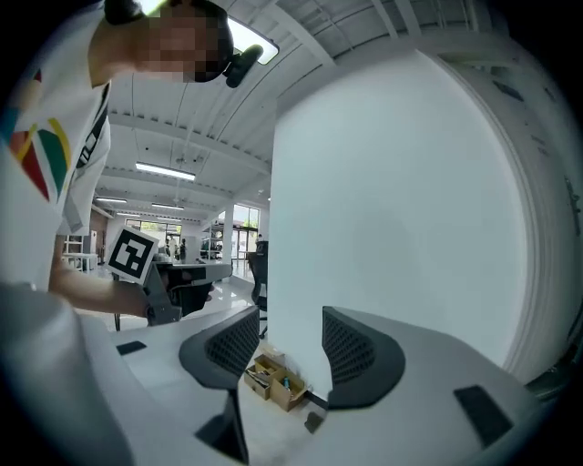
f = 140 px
Q: Compute the depth of the spot at pixel (189, 171) in camera coordinates. Measure in metres. Just the number.
A: 2.817
Q: What depth would a depth sensor at the camera report for the spot at pixel (408, 247)? Measure in metres. Just the number.
A: 0.445
Q: Is the spot at pixel (249, 243) in excess of 3.3 m from the lens? Yes or no?
A: yes
Q: how far between the spot at pixel (401, 220) and the spot at pixel (408, 247)
Measure in metres. Just the number.
A: 0.111
Q: Taking depth into account, what's the distance between the spot at pixel (342, 271) and the spot at pixel (249, 243)? Measure in metres. Just the number.
A: 4.339
Q: Is the spot at pixel (342, 271) more remote from the camera than the spot at pixel (322, 216)? Yes or no?
A: no
